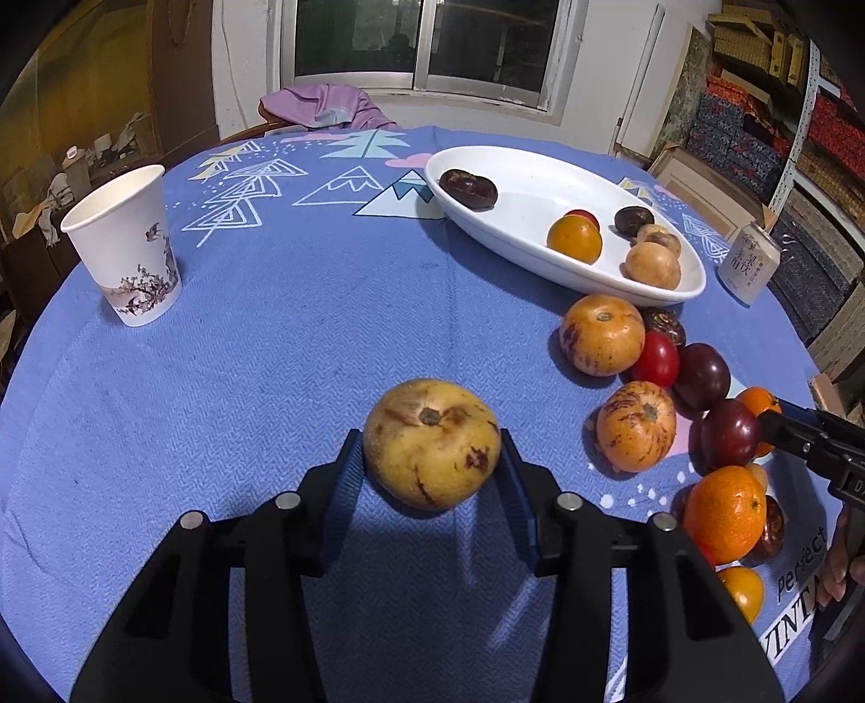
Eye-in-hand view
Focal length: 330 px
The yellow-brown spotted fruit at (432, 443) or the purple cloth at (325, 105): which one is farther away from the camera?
The purple cloth
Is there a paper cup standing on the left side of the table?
Yes, there is.
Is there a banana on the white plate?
No, there isn't.
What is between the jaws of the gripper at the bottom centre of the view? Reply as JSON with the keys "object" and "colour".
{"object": "round fruit with dark blotches", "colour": "yellow-brown"}
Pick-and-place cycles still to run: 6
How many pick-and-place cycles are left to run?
There are 6 pick-and-place cycles left to run.
